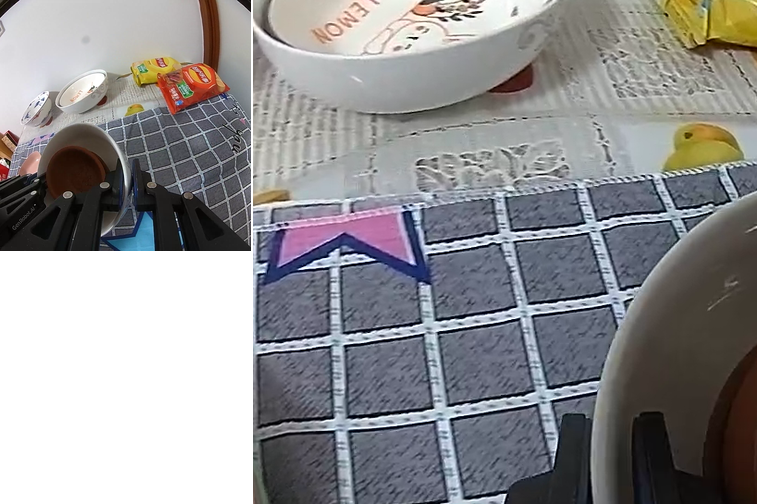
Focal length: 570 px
Question: Looking at this photo, what's the depth of the yellow chip bag at (745, 5)? Use metres.
Answer: That's 0.334 metres.

Question: What's the range from the camera to the point at (475, 251)? Use metres.
Answer: Somewhere near 0.267 metres.

Question: Which is at less depth: the point at (398, 233) or the point at (616, 464)?
Answer: The point at (616, 464) is in front.

Question: Does the point at (514, 15) or the point at (485, 298) sit farther from the camera?
Answer: The point at (514, 15) is further.

Question: What distance separates the point at (606, 157) from the camera? Use metres.
Answer: 0.297 metres.

